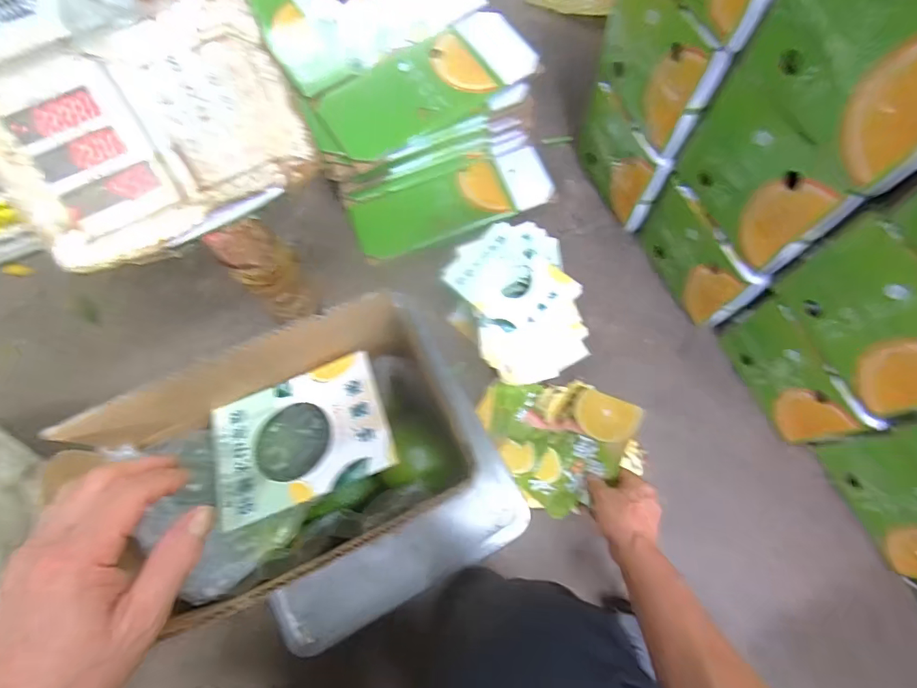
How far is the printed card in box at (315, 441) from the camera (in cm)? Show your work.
Opposite edges: (215, 475), (383, 405)
True size ≈ 15.0 cm
Apparent size = √((383 − 215)² + (475 − 405)²) = 182 px
Focal length ≈ 470 px
Depth = focal length × true size ÷ apparent size = 470 × 15.0 ÷ 182 = 38.7 cm
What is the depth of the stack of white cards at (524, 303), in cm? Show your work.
Opposite edges: (483, 232), (558, 376)
True size ≈ 22.5 cm
Apparent size = √((558 − 483)² + (376 − 232)²) = 162 px
Depth = focal length × true size ÷ apparent size = 470 × 22.5 ÷ 162 = 65.3 cm
